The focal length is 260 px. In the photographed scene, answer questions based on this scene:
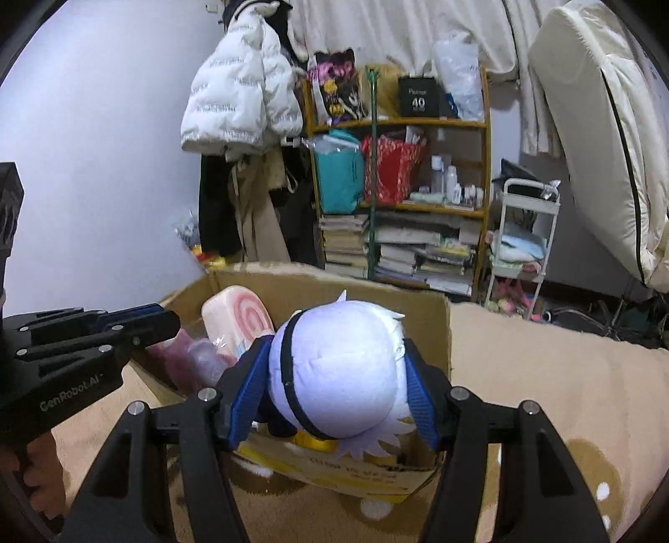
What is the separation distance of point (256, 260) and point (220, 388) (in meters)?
1.167

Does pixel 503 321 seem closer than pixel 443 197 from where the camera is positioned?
Yes

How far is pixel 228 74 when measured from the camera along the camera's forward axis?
0.623 metres

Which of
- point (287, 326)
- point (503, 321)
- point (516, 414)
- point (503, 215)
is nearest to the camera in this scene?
point (516, 414)

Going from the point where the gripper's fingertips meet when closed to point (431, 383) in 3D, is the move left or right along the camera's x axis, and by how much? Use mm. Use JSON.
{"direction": "right", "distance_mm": 35}

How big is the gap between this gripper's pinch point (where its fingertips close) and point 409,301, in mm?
104

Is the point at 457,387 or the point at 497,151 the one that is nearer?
the point at 457,387

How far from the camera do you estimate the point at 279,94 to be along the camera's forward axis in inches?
29.96

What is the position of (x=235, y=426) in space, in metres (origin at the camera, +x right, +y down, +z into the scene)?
(-0.030, 0.047, 0.067)

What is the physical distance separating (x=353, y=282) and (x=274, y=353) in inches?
5.03

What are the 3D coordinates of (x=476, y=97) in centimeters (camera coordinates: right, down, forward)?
(48.9, -61.5, 62.2)

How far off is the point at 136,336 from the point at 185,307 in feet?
0.442

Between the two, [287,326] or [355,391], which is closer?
[355,391]

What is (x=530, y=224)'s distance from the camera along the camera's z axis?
2.583 ft

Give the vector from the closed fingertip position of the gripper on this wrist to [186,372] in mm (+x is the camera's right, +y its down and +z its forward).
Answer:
(-114, 37, 37)

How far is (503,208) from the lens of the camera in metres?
0.628

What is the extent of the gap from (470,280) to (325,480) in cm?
100.1

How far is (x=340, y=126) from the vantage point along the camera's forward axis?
0.882m

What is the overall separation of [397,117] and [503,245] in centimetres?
60.4

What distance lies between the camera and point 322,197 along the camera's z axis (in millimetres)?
1016

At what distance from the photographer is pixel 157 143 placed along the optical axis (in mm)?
881

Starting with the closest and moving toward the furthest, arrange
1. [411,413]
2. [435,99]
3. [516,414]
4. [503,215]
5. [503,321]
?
[516,414] → [411,413] → [503,321] → [503,215] → [435,99]

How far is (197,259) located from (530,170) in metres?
1.583

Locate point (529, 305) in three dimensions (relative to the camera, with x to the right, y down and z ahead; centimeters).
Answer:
(89.8, 12.7, 92.3)

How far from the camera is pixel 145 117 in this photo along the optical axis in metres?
0.781

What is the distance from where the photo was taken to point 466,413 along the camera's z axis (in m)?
0.064

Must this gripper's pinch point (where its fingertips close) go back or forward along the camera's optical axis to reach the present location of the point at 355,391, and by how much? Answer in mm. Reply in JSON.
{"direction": "back", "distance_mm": 38}
